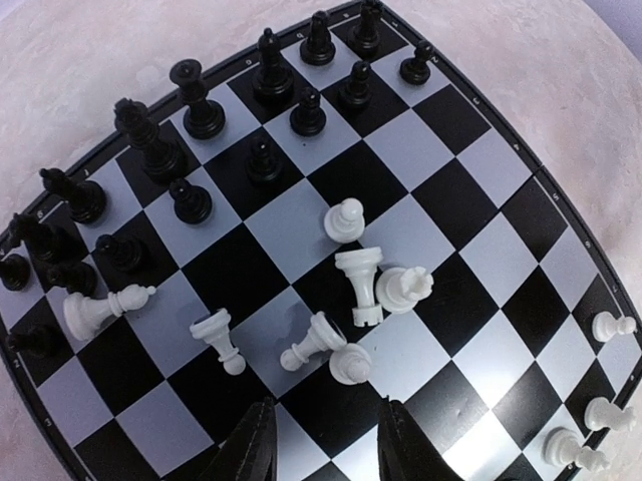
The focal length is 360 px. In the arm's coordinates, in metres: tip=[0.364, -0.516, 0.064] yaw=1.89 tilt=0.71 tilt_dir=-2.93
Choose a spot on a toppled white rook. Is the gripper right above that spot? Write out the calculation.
Toppled white rook: pixel (359, 263)
Going straight down, the gripper lands at: (318, 396)
Gap right in the picture ≈ 0.014 m
Gap up in the picture ≈ 0.048 m
Picture right, in the arm's axes = (cos(yaw), sin(yaw)) = (cos(1.89), sin(1.89)) = (-0.314, 0.949)
Picture up, in the arm's axes = (-sin(yaw), cos(yaw)) = (-0.949, -0.314)
Move = gap right × picture right + gap up × picture up = 0.014 × (-0.314, 0.949) + 0.048 × (-0.949, -0.314) = (-0.050, -0.002) m
New position = tip + move = (0.364, -0.516) + (-0.050, -0.002) = (0.314, -0.518) m
Length of the move = √((-0.050)² + (-0.002)²) = 0.050 m
Lined up (within 0.02 m)? 0.050 ≥ 0.02, so no
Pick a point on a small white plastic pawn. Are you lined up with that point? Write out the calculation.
Small white plastic pawn: pixel (322, 338)
Going straight down, the gripper lands at: (318, 396)
Gap right in the picture ≈ 0.000 m
Gap up in the picture ≈ 0.023 m
Picture right, in the arm's axes = (cos(yaw), sin(yaw)) = (cos(1.89), sin(1.89)) = (-0.314, 0.949)
Picture up, in the arm's axes = (-sin(yaw), cos(yaw)) = (-0.949, -0.314)
Move = gap right × picture right + gap up × picture up = 0.000 × (-0.314, 0.949) + 0.023 × (-0.949, -0.314) = (-0.022, -0.007) m
New position = tip + move = (0.364, -0.516) + (-0.022, -0.007) = (0.342, -0.523) m
Length of the move = √((-0.022)² + (-0.007)²) = 0.023 m
Lined up (within 0.02 m)? 0.023 ≥ 0.02, so no
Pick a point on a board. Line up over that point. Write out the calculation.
Board: pixel (496, 363)
Going straight down, the gripper lands at: (318, 396)
Gap right in the picture ≈ 0.076 m
Gap up in the picture ≈ 0.007 m
Picture right, in the arm's axes = (cos(yaw), sin(yaw)) = (cos(1.89), sin(1.89)) = (-0.314, 0.949)
Picture up, in the arm's axes = (-sin(yaw), cos(yaw)) = (-0.949, -0.314)
Move = gap right × picture right + gap up × picture up = 0.076 × (-0.314, 0.949) + 0.007 × (-0.949, -0.314) = (-0.031, 0.070) m
New position = tip + move = (0.364, -0.516) + (-0.031, 0.070) = (0.333, -0.446) m
Length of the move = √((-0.031)² + 0.070²) = 0.077 m
Lined up before moving (within 0.02 m)? 0.077 ≥ 0.02, so no
